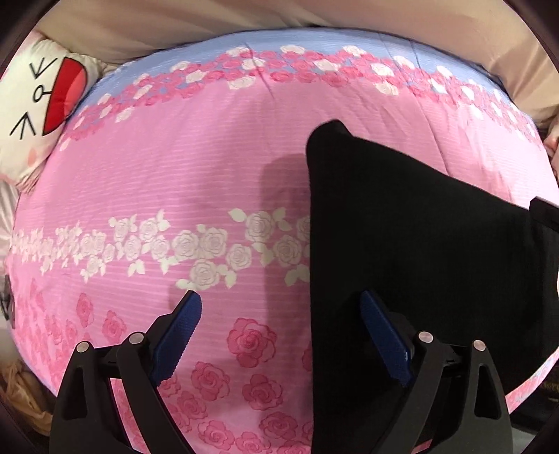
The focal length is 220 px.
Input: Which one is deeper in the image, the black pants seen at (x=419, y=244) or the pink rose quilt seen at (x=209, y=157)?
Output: pink rose quilt
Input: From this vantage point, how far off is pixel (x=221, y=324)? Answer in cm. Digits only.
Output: 15.0
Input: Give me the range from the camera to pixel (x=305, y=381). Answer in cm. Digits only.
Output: 13.4
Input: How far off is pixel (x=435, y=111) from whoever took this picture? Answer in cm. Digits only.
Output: 20.4
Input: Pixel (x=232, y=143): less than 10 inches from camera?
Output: Yes
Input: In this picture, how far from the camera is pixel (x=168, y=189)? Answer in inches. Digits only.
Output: 7.3
